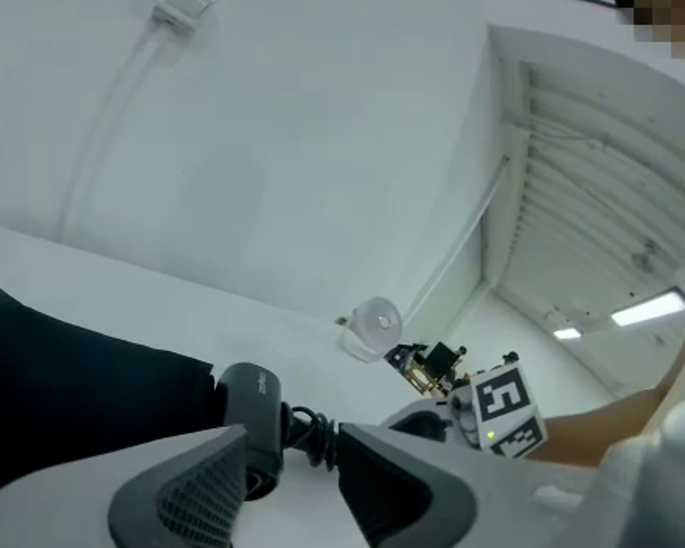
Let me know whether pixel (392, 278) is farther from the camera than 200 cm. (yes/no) no
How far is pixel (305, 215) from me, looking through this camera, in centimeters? 70.6 cm
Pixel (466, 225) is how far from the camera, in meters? 1.943 m
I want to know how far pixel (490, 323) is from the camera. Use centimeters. 454.3 cm
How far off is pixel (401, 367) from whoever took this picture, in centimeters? 298.2 cm
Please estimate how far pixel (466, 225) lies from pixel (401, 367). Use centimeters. 195.0 cm
